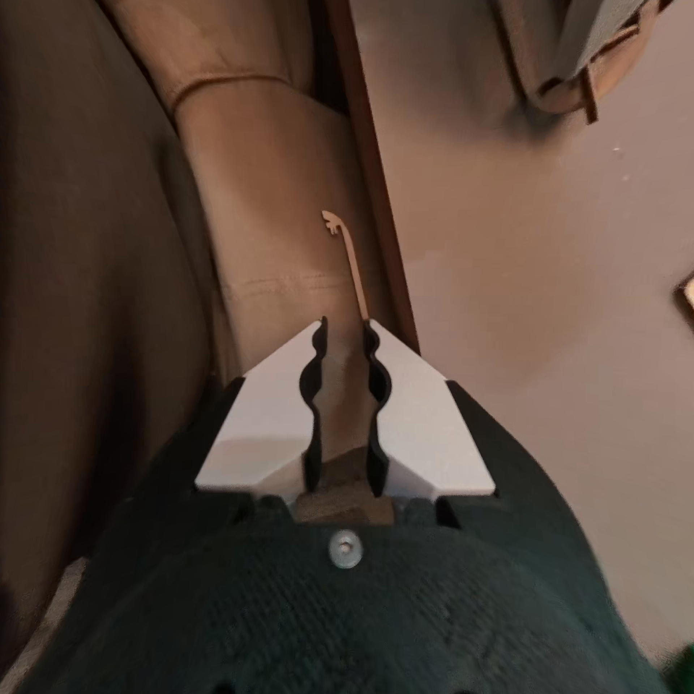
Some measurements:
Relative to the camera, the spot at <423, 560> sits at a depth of 4.9 centimeters.
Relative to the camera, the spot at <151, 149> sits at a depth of 9.4 centimeters.
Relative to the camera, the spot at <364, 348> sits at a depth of 12.9 centimeters.
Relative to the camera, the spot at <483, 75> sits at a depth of 9.5 centimeters.
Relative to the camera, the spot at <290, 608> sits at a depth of 4.3 centimeters.
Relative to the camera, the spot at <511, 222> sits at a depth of 11.0 centimeters.
